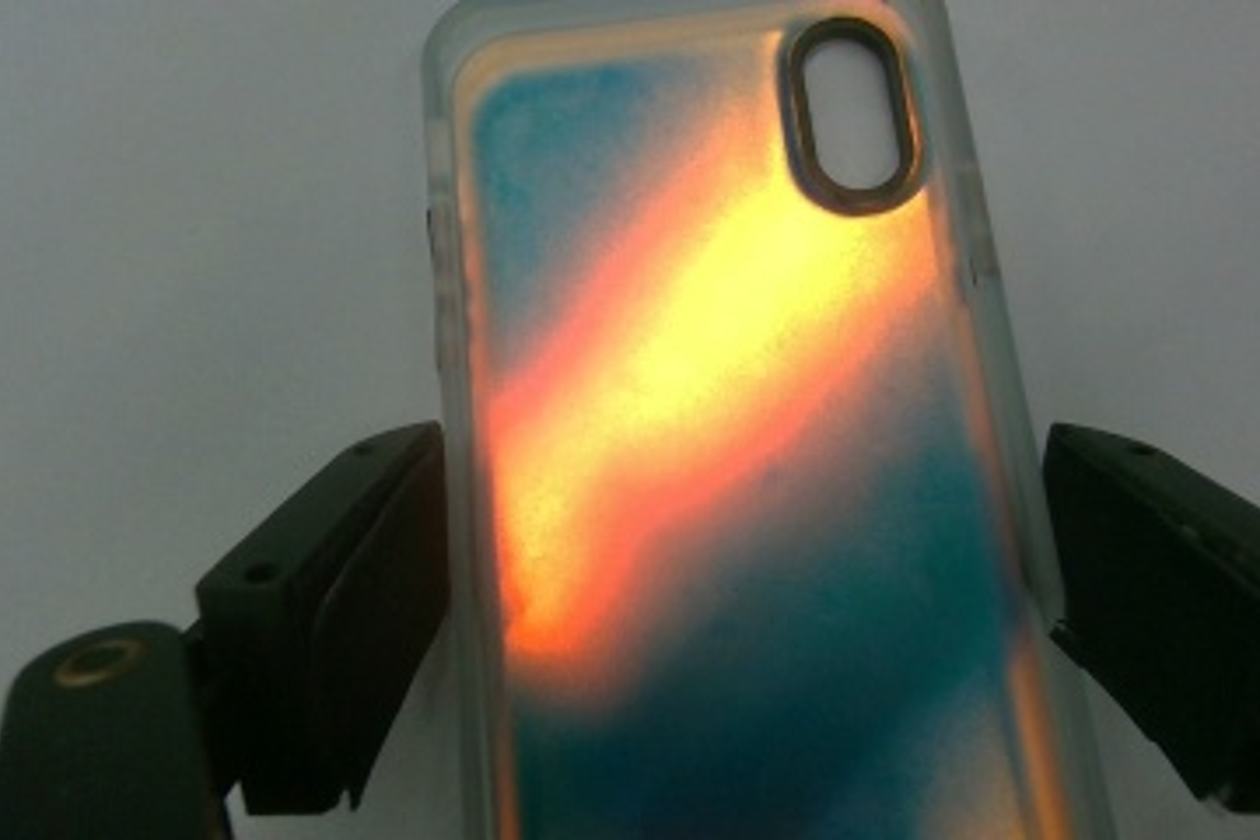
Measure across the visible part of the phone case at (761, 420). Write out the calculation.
Physical span ~ 6.6 cm
Edge pixels: (450, 440), (1020, 405)
Span in pixels = sqrt((1020 - 450)**2 + (440 - 405)**2) = 571 px
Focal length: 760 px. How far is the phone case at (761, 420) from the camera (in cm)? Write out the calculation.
Depth = focal length * physical span / span in pixels = 760 * 6.6 / 571 = 8.8 cm
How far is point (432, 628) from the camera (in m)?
0.084
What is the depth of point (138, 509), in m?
0.102
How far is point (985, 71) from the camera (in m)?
0.116
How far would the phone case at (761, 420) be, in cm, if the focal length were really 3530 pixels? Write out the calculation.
Depth = focal length * physical span / span in pixels = 3530 * 6.6 / 571 = 40.8 cm
